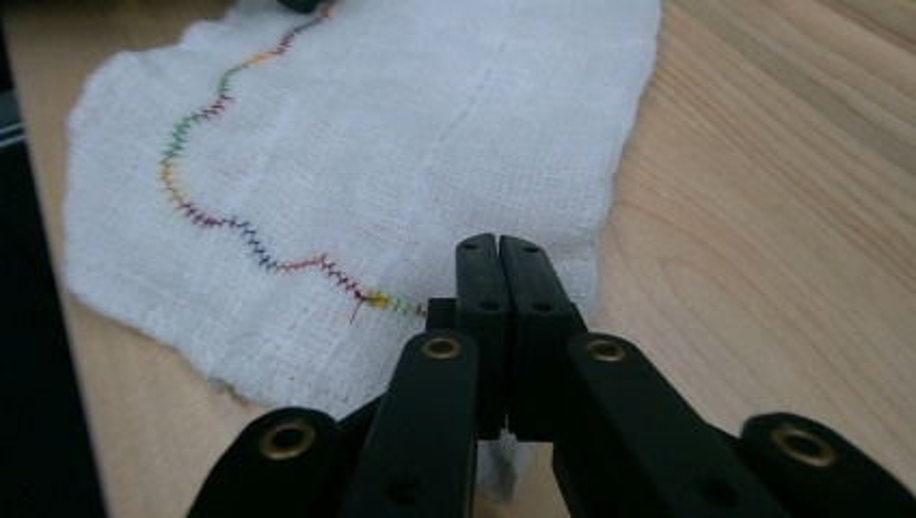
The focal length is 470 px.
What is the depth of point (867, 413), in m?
0.104
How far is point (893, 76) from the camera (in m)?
0.159
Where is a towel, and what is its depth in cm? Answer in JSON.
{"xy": [348, 134], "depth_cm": 14.2}
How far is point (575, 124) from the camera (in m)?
0.139
